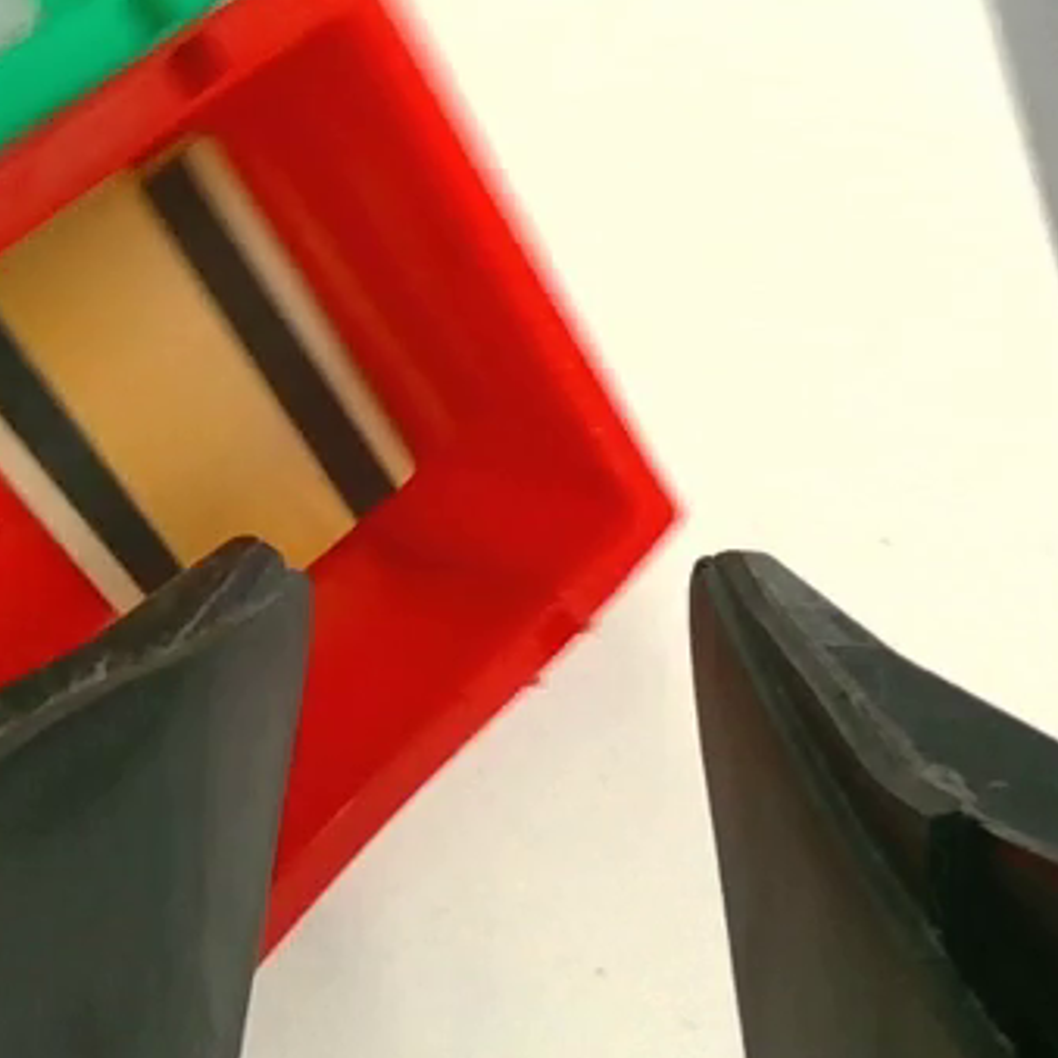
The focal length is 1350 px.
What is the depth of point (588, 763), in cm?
33.6
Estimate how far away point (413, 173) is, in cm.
21.7
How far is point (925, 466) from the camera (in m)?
0.397
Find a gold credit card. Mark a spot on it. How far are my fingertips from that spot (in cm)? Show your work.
Where the fingertips would meet: at (494, 578), depth ≈ 14.9 cm
Gold credit card: at (135, 369), depth ≈ 25.9 cm
Forward = object depth - fingertip depth = 25.9 - 14.9 = 11.0 cm
Right of the fingertips ≈ -7.1 cm
Down from the fingertips ≈ -2.6 cm
Distance = √(forward² + right² + down²) = √(11.0² + (-7.1)² + (-2.6)²) = 13.3 cm
